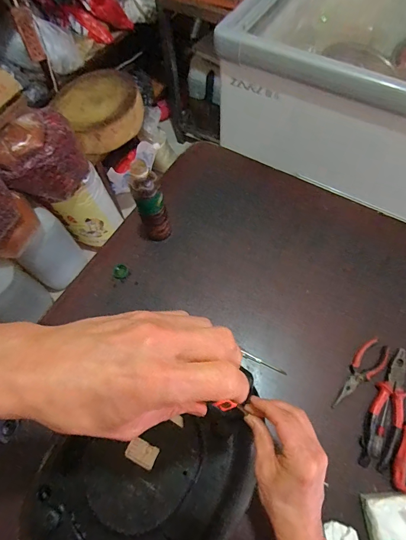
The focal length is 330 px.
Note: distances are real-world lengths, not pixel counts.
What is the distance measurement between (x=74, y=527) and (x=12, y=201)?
35.76 inches

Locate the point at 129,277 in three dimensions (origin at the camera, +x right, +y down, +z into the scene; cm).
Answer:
(-16.4, 1.6, 73.8)

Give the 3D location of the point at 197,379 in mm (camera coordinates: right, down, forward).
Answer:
(-3, 65, 196)

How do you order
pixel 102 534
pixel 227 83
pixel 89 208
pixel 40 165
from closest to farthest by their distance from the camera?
pixel 102 534
pixel 40 165
pixel 227 83
pixel 89 208

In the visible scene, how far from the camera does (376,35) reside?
1.514 m

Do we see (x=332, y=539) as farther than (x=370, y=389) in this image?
No

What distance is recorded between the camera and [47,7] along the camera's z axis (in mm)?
1379

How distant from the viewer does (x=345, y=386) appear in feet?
1.995

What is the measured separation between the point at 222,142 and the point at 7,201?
850 mm

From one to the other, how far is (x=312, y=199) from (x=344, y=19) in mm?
1163

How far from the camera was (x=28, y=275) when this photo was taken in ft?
4.274

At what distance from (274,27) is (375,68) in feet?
1.366

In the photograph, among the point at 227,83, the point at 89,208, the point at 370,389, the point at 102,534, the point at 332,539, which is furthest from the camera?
the point at 89,208

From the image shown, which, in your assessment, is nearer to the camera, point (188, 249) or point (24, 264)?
point (188, 249)

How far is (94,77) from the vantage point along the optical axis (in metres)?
1.412

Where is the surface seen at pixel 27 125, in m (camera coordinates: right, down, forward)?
(-0.564, -0.465, 1.067)

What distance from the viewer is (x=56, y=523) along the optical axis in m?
0.386

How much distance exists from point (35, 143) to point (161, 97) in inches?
43.25

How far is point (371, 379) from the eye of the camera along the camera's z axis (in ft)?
1.992

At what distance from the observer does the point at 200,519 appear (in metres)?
0.374

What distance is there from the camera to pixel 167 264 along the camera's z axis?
0.751 m

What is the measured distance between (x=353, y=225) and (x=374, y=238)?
2.19 inches

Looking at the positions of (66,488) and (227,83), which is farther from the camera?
(227,83)
